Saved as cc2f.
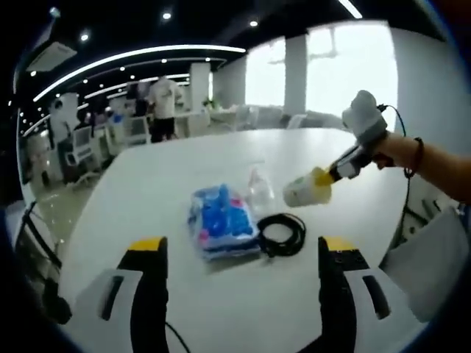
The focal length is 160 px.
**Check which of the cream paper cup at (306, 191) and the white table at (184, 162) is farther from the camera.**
white table

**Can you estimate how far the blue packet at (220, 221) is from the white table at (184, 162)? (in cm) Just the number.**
45.2

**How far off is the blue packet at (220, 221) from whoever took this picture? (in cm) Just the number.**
27.7

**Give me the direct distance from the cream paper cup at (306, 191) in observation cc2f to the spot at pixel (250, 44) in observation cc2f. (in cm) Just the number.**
494.7

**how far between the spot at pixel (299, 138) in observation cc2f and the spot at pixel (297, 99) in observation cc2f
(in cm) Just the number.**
212.7

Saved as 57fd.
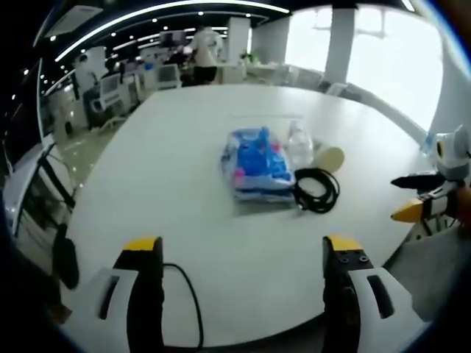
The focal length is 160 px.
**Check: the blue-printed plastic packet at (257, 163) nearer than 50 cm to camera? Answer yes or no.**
Yes.

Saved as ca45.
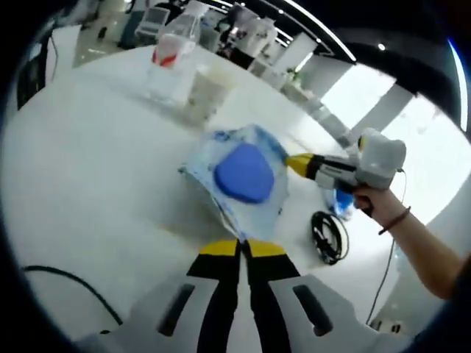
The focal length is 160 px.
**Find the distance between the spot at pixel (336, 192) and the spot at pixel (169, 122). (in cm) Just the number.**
38.3

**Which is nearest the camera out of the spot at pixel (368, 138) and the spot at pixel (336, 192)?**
spot at pixel (368, 138)

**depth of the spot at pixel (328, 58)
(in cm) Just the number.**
362.6

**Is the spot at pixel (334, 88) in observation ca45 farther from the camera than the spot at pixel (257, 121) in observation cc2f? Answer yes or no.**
Yes.

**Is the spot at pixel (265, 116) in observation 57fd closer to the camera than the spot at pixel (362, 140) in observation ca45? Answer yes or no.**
No.

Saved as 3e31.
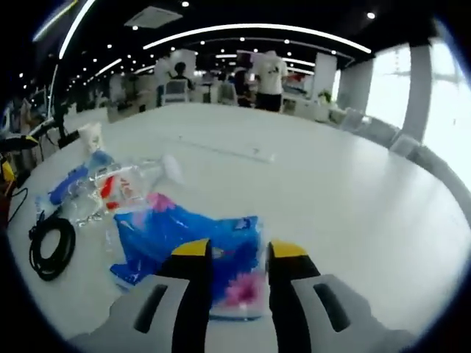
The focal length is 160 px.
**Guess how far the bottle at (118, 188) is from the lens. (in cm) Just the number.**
13.6

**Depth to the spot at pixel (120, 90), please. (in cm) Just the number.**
341.2

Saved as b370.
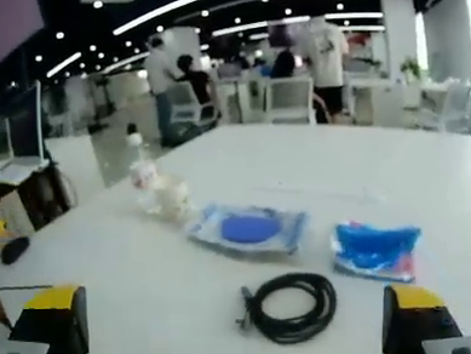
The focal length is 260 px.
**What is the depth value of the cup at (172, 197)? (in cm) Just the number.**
48.3

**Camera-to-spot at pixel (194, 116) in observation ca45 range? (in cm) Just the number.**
22.0

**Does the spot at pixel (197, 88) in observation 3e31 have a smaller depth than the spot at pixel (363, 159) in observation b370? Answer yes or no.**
No.

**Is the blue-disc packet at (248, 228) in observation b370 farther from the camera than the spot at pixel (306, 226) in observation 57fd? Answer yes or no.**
Yes.

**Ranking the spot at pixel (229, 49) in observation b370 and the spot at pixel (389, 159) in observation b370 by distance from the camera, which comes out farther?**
spot at pixel (229, 49) in observation b370

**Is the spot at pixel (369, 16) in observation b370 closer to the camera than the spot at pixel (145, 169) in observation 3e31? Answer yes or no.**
No.

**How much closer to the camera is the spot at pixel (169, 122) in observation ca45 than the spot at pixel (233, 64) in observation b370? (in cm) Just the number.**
329.6

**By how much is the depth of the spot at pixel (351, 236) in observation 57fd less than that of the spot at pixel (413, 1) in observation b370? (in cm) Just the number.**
321.4

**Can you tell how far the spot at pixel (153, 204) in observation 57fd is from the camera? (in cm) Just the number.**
24.1

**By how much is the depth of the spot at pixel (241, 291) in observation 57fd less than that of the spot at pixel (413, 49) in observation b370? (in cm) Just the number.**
361.6

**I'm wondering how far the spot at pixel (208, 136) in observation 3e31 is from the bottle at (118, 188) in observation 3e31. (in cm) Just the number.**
28.3

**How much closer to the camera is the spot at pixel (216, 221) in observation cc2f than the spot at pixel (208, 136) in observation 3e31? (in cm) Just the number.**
10.9

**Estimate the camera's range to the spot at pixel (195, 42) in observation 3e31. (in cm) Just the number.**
378.3

